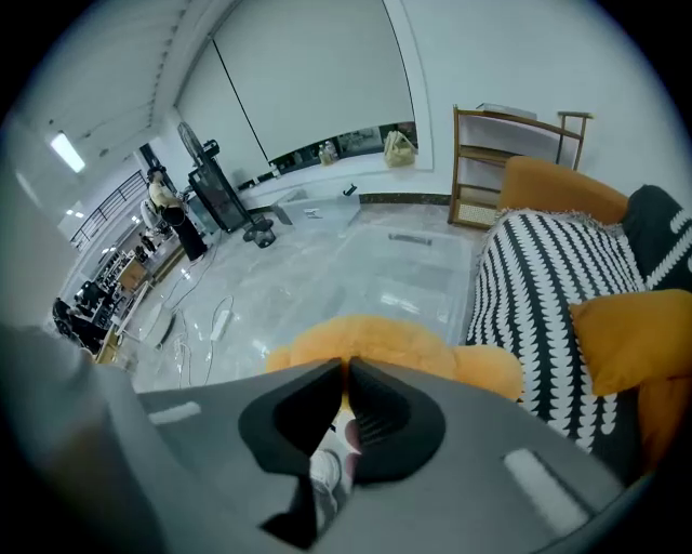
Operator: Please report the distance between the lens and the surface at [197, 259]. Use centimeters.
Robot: 197.0 centimeters.
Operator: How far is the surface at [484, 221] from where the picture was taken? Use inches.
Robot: 30.4 inches.
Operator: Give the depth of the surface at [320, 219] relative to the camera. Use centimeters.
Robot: 123.7 centimeters.
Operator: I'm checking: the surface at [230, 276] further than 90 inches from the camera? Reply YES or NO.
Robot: NO.
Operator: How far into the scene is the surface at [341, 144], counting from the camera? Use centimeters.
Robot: 142.2 centimeters.
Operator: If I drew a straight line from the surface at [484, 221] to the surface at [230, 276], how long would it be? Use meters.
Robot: 1.956 meters.
